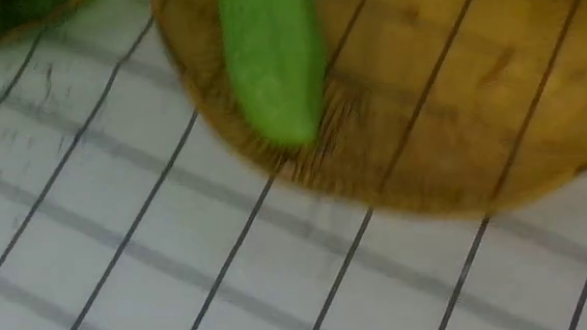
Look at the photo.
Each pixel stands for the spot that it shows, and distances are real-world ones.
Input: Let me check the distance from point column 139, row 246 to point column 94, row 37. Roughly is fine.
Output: 120 mm
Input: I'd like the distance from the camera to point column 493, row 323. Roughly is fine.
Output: 404 mm
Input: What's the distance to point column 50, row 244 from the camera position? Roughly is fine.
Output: 425 mm
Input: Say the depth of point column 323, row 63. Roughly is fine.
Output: 425 mm
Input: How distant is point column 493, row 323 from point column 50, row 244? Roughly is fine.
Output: 199 mm
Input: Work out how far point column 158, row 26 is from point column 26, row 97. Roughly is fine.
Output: 82 mm
